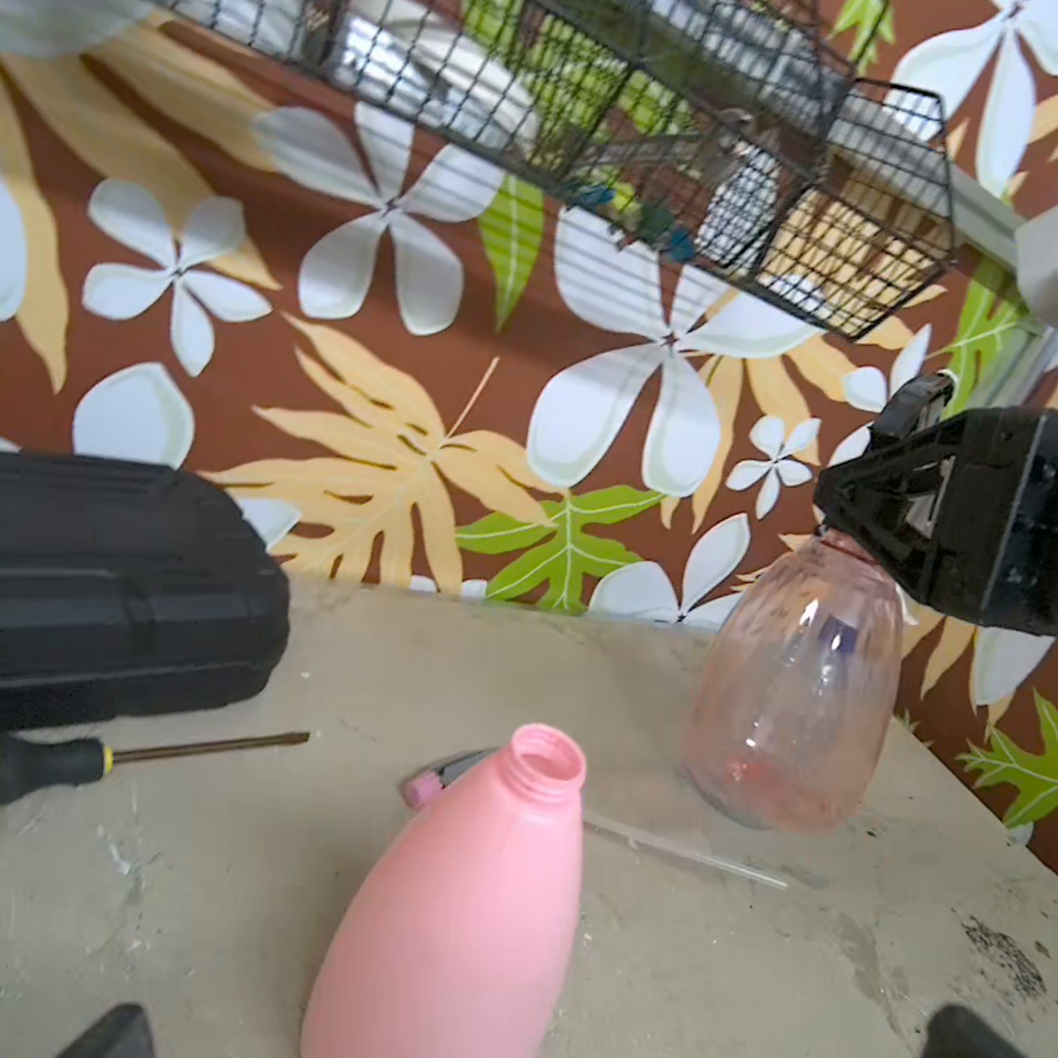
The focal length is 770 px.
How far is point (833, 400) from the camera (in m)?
0.692
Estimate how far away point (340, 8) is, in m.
0.278
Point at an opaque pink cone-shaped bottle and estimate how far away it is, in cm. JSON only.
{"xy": [441, 976], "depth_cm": 23.3}
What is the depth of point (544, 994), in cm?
24.7
